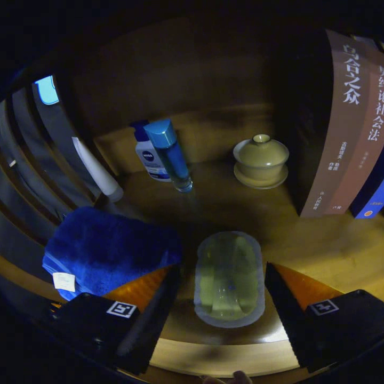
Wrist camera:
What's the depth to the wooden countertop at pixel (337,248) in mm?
150mm
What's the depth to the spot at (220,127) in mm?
272mm
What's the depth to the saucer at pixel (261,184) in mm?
240mm
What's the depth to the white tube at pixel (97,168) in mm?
271mm
